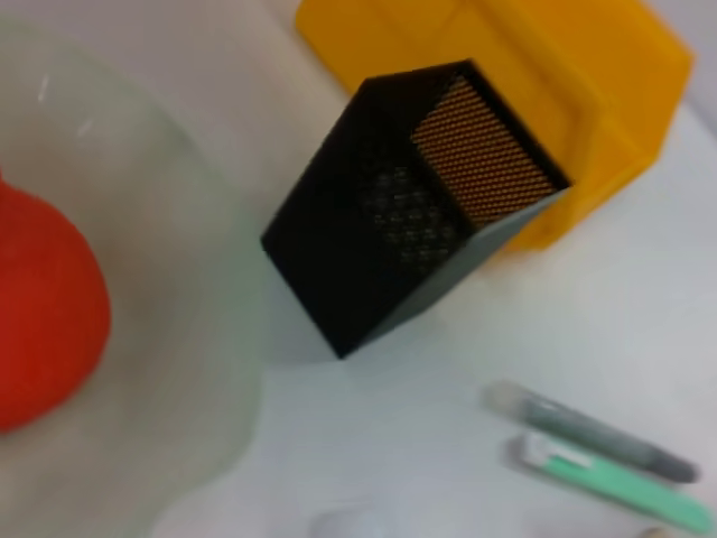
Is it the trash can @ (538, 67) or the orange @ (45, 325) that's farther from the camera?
trash can
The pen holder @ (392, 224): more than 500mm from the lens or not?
No
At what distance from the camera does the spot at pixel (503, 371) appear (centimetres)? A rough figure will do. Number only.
37
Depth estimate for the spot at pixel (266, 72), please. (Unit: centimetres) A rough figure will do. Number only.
41
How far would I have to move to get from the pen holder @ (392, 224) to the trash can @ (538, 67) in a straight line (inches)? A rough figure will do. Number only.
5
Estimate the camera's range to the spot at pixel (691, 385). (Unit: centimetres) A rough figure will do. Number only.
45
